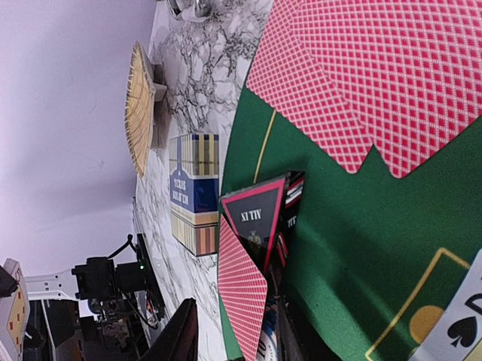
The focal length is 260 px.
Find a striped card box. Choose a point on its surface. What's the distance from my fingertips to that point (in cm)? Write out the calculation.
Where the fingertips would meet: at (237, 309), depth ≈ 9.4 cm
Striped card box: at (193, 152), depth ≈ 17.9 cm
Forward = object depth - fingertip depth = 17.9 - 9.4 = 8.5 cm
Right of the fingertips ≈ -3.0 cm
Down from the fingertips ≈ -7.0 cm
Total distance = sqrt(forward^2 + right^2 + down^2) = sqrt(8.5^2 + (-3.0)^2 + (-7.0)^2) = 11.4 cm
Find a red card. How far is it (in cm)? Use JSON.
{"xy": [242, 283], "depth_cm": 13.0}
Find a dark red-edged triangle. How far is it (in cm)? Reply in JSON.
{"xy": [251, 208], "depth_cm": 12.9}
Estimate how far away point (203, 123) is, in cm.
20.9
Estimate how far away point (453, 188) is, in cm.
5.5
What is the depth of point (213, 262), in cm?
20.3
